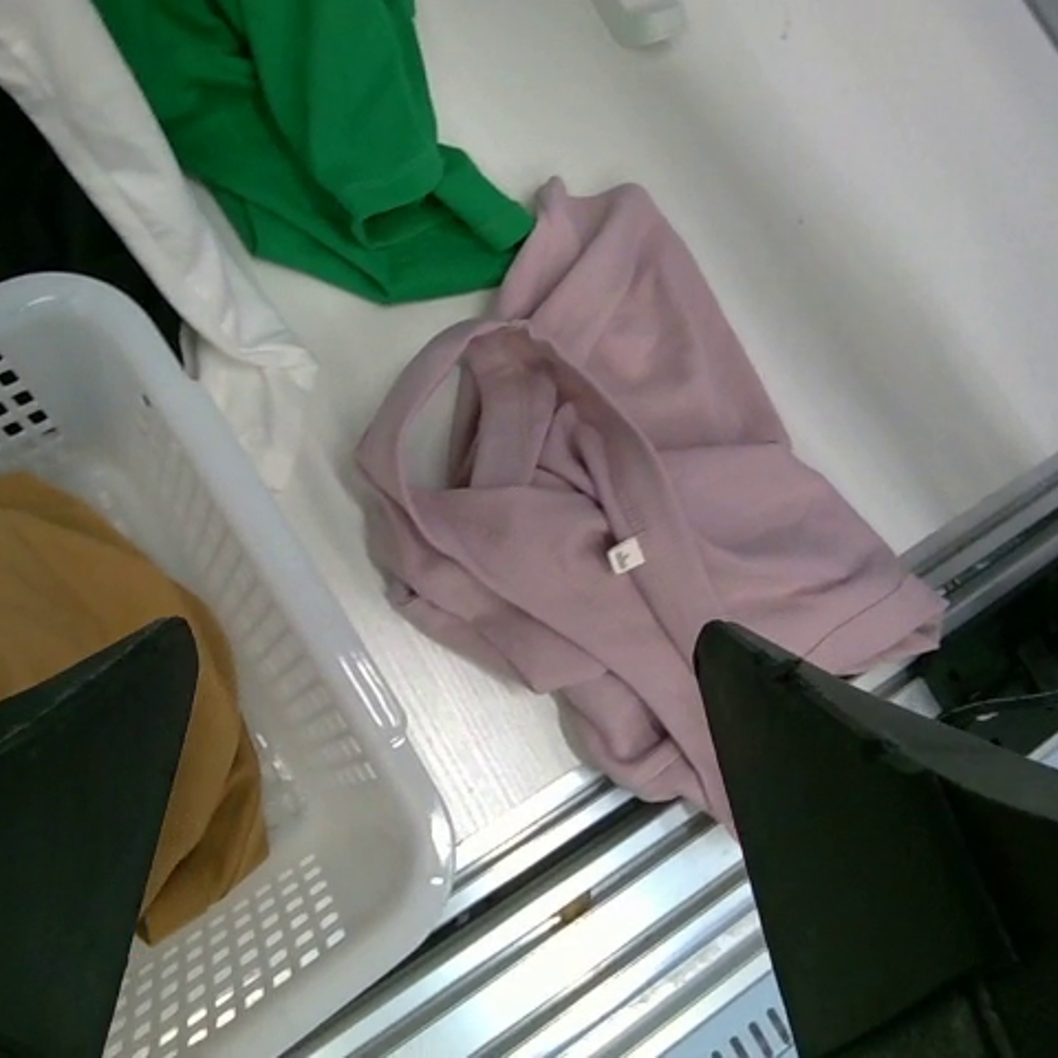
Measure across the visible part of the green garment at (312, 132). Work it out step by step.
Actual span ≈ 12.1 cm
Edge pixels: (210, 189), (425, 71)
Span in pixels = √((425 − 210)² + (189 − 71)²) = 245 px
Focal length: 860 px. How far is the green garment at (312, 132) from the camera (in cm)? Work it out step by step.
Distance = focal length × actual span / span in pixels = 860 × 12.1 / 245 = 42.5 cm
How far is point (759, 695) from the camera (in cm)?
12.3
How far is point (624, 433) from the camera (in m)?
0.37
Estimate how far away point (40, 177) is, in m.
0.34
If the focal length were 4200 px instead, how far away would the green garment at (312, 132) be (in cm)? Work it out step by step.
Distance = focal length × actual span / span in pixels = 4200 × 12.1 / 245 = 207.4 cm
